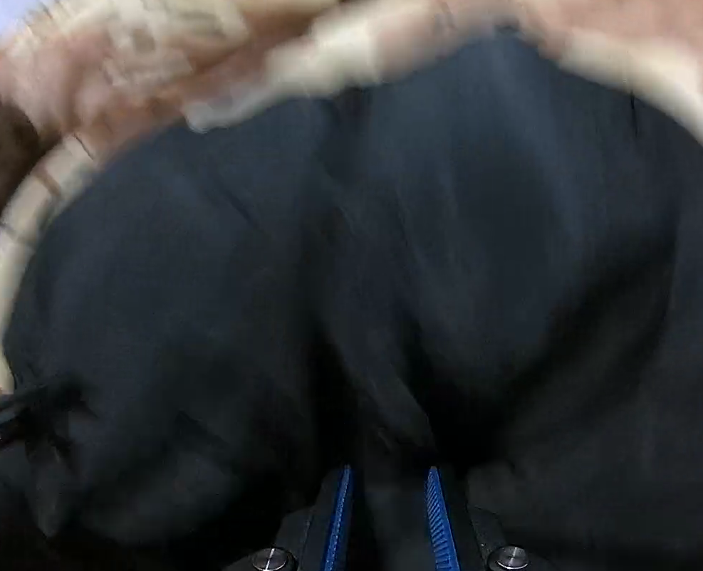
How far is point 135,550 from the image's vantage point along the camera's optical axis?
113mm

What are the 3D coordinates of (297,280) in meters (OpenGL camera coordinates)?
(-0.019, 0.002, -0.157)

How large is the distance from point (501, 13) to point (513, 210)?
1.274 ft

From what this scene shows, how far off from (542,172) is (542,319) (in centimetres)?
6.1

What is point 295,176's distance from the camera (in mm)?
183

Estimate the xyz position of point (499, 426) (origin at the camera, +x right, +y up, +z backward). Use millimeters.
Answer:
(42, -39, -114)

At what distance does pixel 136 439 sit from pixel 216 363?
0.041m

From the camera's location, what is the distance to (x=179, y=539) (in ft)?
0.371

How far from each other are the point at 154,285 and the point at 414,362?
11.6 centimetres

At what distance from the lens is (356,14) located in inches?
20.43

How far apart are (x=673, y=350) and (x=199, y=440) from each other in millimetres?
152

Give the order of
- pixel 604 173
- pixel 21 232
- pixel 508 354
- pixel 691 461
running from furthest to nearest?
pixel 21 232 > pixel 604 173 > pixel 508 354 > pixel 691 461

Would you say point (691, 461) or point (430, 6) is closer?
point (691, 461)

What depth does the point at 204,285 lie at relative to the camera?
167 mm

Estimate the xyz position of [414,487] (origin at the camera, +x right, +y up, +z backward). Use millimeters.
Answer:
(17, -53, -107)

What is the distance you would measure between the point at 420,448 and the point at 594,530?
0.175 feet

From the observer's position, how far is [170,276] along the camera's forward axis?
0.576 feet

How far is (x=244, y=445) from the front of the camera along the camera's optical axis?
0.127m

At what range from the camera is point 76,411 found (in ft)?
0.498

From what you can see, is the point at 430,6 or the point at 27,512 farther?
the point at 430,6

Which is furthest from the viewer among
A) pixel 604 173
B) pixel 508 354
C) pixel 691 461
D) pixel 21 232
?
pixel 21 232

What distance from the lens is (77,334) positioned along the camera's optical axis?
178 mm

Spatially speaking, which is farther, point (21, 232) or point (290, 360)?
point (21, 232)
